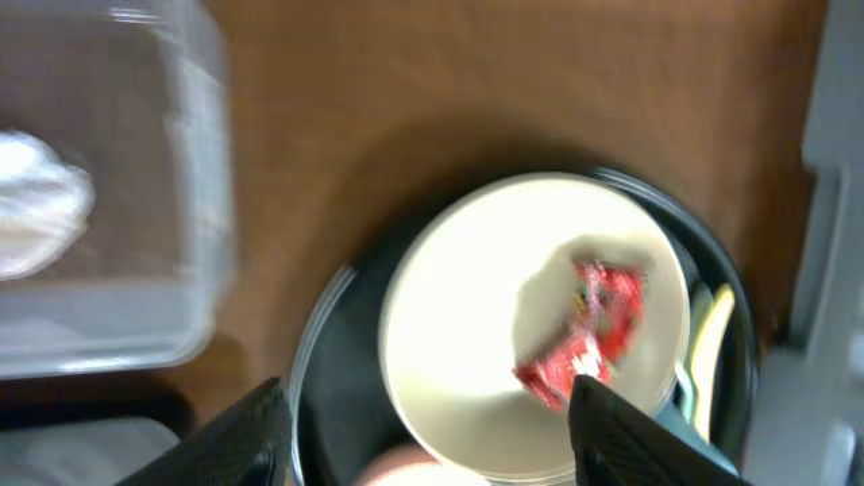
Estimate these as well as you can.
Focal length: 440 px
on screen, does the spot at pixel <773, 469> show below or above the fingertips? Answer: below
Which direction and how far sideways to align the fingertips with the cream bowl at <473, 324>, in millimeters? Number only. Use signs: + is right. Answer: 29
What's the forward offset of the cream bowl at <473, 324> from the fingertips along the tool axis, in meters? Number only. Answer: 0.191
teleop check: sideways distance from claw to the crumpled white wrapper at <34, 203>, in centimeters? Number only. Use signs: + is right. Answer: -21.9
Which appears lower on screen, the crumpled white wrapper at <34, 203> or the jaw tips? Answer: the jaw tips
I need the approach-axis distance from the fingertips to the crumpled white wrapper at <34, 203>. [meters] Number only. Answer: 0.153
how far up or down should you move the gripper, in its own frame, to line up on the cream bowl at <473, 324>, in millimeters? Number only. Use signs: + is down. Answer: 122
